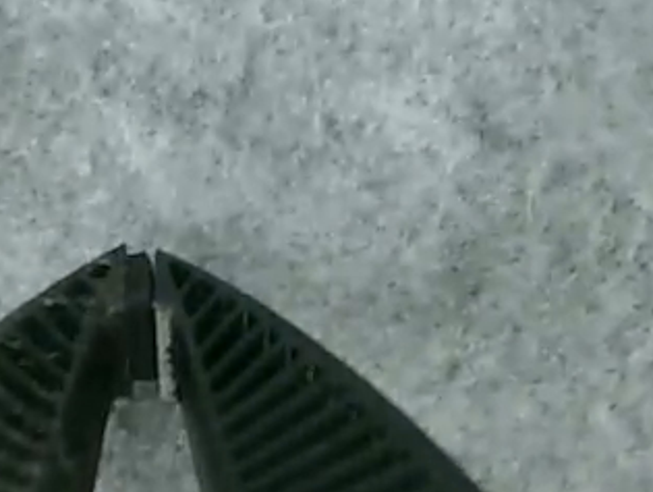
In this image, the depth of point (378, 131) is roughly 5.1 inches.
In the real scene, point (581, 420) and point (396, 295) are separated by 1.3 inches, point to point.
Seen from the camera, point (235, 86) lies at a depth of 4.9 inches.
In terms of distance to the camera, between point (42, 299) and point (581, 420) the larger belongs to point (581, 420).
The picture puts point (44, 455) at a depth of 3.6 inches.
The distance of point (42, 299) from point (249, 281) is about 1.2 inches.
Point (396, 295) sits 5.3 inches from the camera.
